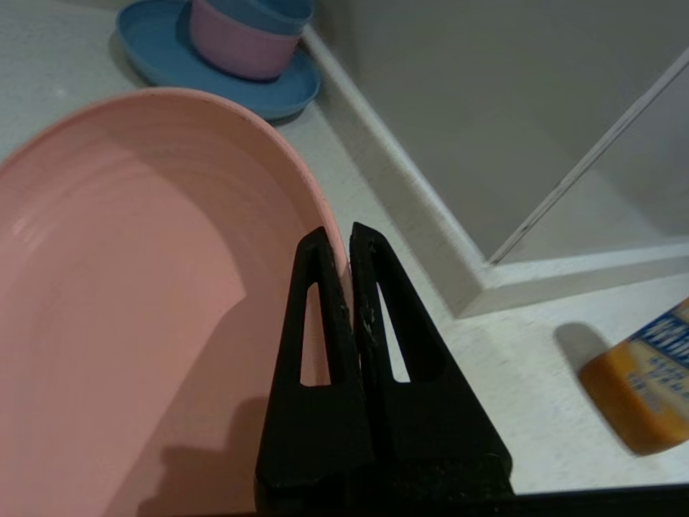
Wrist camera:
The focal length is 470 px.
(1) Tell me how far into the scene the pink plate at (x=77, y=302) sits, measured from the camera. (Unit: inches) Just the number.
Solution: 7.0
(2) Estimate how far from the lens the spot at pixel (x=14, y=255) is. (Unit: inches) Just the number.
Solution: 7.2
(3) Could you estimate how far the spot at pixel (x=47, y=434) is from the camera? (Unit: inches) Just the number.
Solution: 6.2
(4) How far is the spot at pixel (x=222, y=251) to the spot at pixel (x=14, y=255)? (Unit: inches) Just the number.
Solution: 3.6
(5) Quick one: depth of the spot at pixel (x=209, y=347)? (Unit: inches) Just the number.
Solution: 6.3
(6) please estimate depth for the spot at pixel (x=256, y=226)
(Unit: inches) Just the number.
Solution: 6.2
